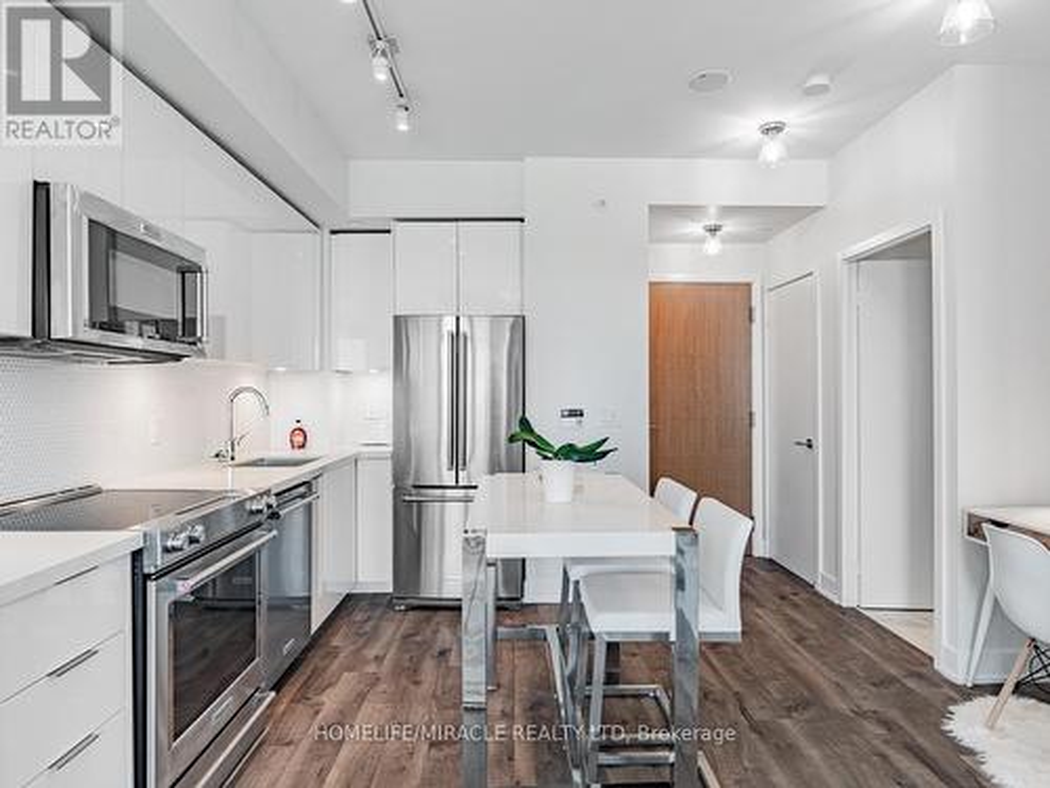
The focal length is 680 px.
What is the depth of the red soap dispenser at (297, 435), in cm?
439.5
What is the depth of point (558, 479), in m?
2.396
